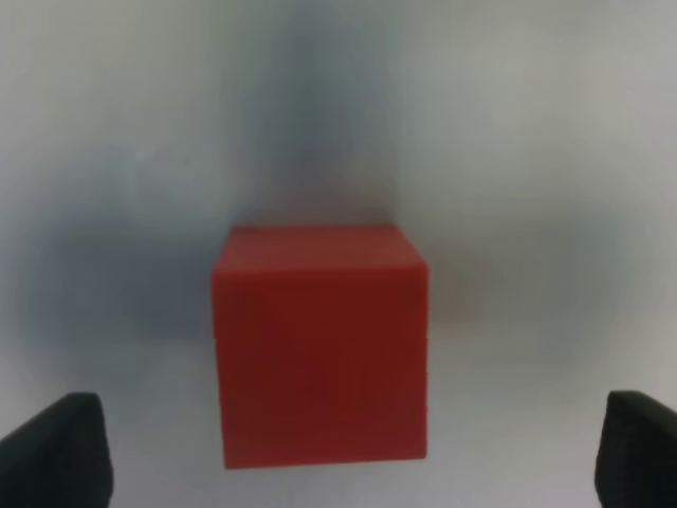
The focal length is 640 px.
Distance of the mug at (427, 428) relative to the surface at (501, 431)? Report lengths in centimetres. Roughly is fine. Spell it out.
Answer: no mug in this image
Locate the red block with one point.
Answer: (319, 343)
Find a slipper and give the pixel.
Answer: not in this picture
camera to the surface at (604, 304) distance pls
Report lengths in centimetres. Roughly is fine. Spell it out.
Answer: eighteen centimetres
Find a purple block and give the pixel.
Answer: purple block not found
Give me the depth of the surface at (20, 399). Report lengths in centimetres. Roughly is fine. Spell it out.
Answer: seventeen centimetres
